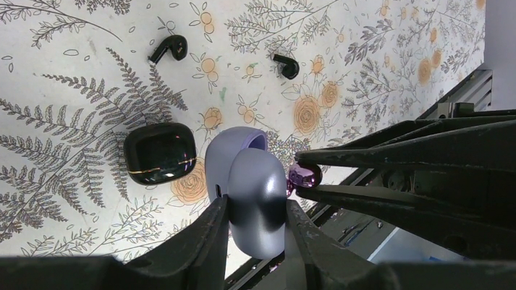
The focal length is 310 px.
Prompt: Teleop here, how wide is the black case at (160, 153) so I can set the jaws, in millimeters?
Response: The black case at (160, 153) has a width of 52 millimeters.

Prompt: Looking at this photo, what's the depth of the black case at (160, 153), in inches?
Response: From where the picture was taken, the black case at (160, 153) is about 9.0 inches away.

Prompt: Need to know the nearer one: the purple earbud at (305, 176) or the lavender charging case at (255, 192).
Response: Between the lavender charging case at (255, 192) and the purple earbud at (305, 176), the nearer to the camera turns out to be the lavender charging case.

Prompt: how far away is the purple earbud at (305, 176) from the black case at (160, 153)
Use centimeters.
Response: The black case at (160, 153) and the purple earbud at (305, 176) are 11.5 centimeters apart.

